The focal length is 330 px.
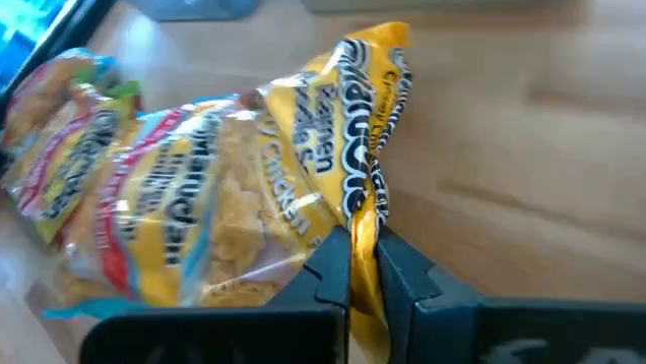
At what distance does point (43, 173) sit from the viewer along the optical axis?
0.884ft

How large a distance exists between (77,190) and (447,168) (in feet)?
0.85

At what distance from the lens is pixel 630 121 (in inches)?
4.80

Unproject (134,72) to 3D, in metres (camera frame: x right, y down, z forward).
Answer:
(-0.194, -0.113, 0.340)

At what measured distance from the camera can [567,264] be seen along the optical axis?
114 millimetres

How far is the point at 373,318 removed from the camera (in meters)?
0.09

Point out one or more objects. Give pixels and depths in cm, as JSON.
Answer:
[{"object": "blue-edged packet", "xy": [149, 202], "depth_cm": 16.7}]

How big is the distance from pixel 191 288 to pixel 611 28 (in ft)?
0.70

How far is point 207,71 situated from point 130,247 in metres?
0.17

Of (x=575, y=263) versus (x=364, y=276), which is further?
(x=575, y=263)

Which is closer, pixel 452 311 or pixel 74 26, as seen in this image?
pixel 452 311

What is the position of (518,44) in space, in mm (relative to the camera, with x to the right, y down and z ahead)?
(94, -66, 156)

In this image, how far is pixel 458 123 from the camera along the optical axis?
0.505 ft

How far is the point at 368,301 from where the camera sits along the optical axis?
0.283ft

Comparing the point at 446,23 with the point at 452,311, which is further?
the point at 446,23

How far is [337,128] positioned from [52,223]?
248mm

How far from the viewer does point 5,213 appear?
34.8 centimetres

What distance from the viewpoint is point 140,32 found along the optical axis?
1.235ft
